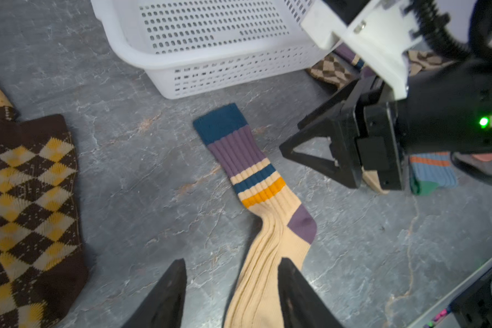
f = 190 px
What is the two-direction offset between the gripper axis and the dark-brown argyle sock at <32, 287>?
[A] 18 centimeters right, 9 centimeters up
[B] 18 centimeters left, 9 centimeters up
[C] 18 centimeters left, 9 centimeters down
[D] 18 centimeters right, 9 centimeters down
C
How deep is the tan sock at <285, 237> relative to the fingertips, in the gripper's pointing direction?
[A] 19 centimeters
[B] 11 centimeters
B
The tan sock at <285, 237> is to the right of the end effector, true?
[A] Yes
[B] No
A
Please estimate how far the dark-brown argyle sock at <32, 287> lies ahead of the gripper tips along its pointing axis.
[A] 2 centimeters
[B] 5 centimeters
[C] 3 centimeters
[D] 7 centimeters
B
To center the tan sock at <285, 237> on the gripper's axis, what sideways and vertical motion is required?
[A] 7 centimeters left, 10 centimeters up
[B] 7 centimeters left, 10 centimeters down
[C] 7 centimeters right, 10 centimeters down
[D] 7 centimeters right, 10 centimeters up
C
